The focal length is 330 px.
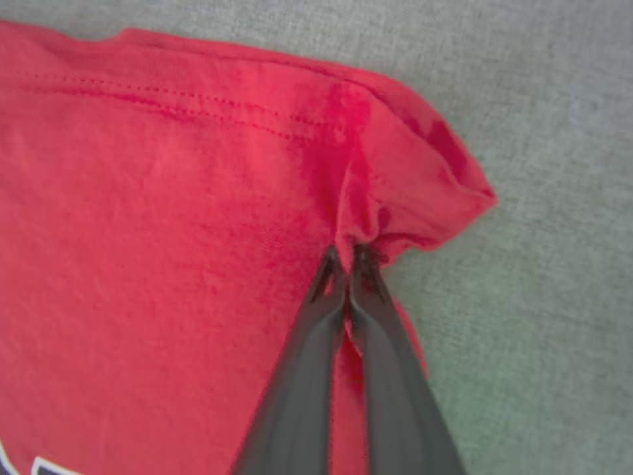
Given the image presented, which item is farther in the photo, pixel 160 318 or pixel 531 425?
pixel 160 318

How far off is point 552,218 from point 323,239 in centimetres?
6.8

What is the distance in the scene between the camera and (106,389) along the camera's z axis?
12.2 centimetres

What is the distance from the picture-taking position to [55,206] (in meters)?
0.124

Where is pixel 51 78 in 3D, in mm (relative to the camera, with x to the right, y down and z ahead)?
(-95, -57, 119)

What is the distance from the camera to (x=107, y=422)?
12.0 cm

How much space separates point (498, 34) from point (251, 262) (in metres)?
0.102

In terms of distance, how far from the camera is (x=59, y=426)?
0.120 m

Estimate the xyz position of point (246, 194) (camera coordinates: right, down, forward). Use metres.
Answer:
(-0.023, -0.015, 0.112)

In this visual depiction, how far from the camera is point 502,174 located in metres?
0.086

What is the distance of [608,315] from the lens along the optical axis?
0.281ft

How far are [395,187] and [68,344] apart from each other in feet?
0.428

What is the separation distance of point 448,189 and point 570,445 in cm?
8.9

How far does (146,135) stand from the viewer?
0.116m

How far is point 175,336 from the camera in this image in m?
0.118

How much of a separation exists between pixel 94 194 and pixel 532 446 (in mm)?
170

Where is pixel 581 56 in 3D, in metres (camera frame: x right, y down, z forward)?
(0.073, -0.050, 0.080)

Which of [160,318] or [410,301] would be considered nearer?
[410,301]

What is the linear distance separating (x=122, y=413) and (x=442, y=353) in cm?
11.5

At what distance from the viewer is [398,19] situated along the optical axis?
92 millimetres

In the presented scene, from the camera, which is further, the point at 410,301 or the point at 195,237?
the point at 195,237
